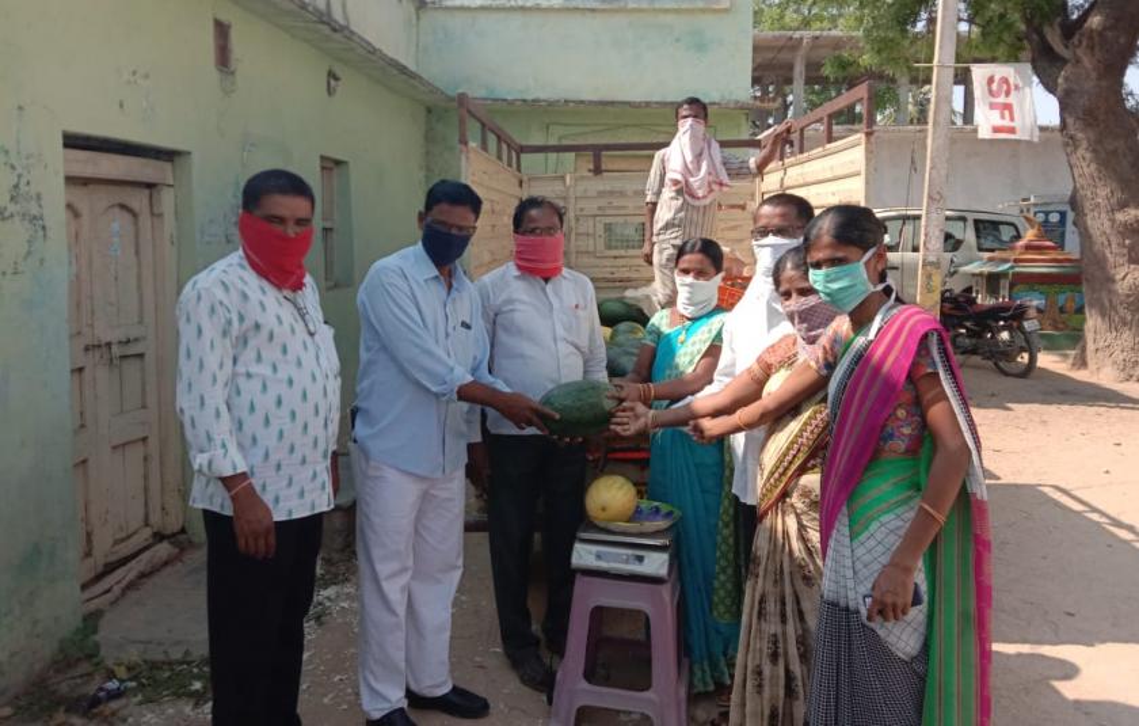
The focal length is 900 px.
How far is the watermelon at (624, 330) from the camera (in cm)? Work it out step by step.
Endpoints: (609, 333), (644, 329)
Physical size: about 20.3 cm
Size in the image = sqrt((644 - 609)^2 + (333 - 329)^2) = 35 px
Distance from the camera = focal length * physical size / size in the image = 900 * 20.3 / 35 = 522.0 cm
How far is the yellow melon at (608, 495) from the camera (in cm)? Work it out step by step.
Endpoints: (585, 498), (638, 498)
Physical size: about 20.9 cm
Size in the image = 638 - 585 = 53 px
Distance from the camera = focal length * physical size / size in the image = 900 * 20.9 / 53 = 354.9 cm
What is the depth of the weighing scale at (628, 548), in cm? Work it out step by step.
Endpoints: (572, 551), (674, 555)
Physical size: about 38.4 cm
Size in the image = sqrt((674 - 572)^2 + (555 - 551)^2) = 102 px
Distance from the camera = focal length * physical size / size in the image = 900 * 38.4 / 102 = 338.8 cm
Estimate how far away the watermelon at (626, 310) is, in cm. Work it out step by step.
Endpoints: (599, 318), (649, 316)
Physical size: about 32.8 cm
Size in the image = sqrt((649 - 599)^2 + (318 - 316)^2) = 50 px
Distance from the camera = focal length * physical size / size in the image = 900 * 32.8 / 50 = 590.4 cm
